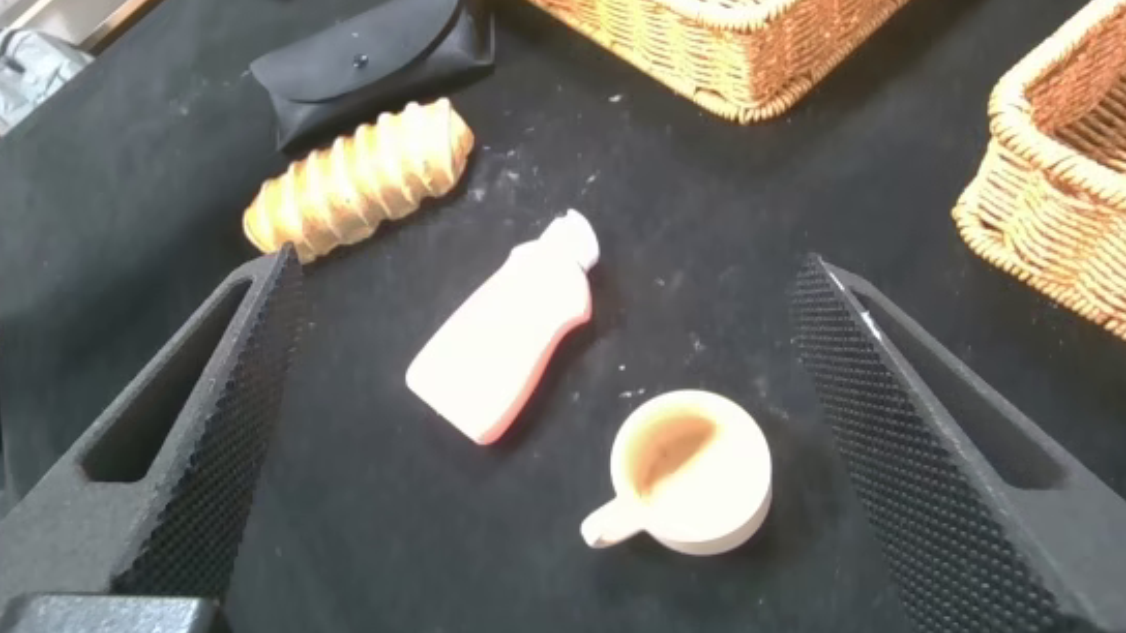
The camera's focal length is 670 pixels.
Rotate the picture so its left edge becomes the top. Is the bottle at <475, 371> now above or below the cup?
above
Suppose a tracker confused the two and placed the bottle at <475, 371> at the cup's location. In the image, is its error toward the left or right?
right
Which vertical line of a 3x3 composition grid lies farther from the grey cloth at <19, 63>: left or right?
right
